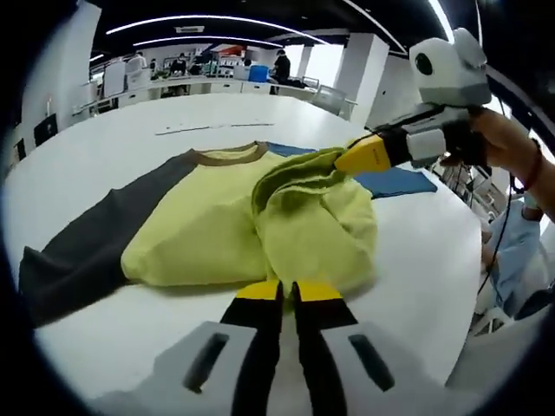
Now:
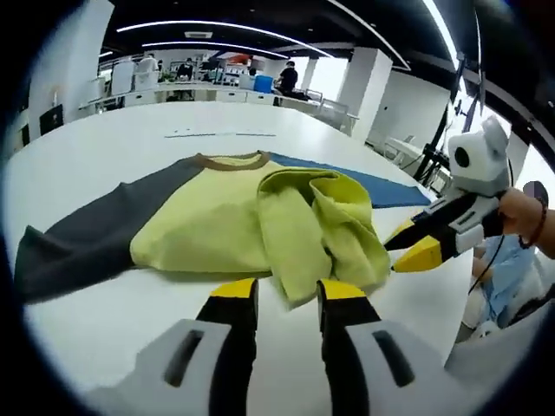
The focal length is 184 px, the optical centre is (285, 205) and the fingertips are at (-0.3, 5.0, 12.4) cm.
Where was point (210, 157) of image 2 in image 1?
[203, 152]
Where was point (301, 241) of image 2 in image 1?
[300, 241]
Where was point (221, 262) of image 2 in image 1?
[216, 271]
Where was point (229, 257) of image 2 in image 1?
[224, 266]
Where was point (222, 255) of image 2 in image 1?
[217, 263]
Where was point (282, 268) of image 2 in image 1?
[280, 274]
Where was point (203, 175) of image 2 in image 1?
[196, 173]
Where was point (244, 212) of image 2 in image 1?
[241, 212]
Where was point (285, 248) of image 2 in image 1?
[287, 251]
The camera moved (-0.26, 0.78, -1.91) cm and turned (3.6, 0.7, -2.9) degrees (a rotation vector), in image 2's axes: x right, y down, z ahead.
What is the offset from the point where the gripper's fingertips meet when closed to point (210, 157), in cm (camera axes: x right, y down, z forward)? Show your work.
In image 1: (203, 152)
Lens distortion: small
Corrected for the turn = (203, 152) rotated by (-3.6, -0.7, 2.9) degrees = (204, 160)
Parallax in x = 204 - 210 = -6 px, too small to triangulate
Depth by eye ≈ 28.4 cm
Right of the camera ≈ -12.7 cm
Down from the camera ≈ -8.1 cm
From the fingertips = (right, down, depth) - fingertips = (-12.7, -8.1, 28.4) - (-0.3, 5.0, 12.4) = (-12.4, -13.1, 16.0) cm
Would the fingertips close on that exact spot? no
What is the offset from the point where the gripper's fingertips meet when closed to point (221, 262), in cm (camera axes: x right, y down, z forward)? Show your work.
In image 1: (216, 271)
Lens distortion: too large to triangulate
Depth by eye ≈ 13.5 cm
Right of the camera ≈ -5.1 cm
Down from the camera ≈ 4.5 cm
From the fingertips = (right, down, depth) - fingertips = (-5.1, 4.5, 13.5) - (-0.3, 5.0, 12.4) = (-4.8, -0.5, 1.1) cm
Would the fingertips close on that exact spot? maybe
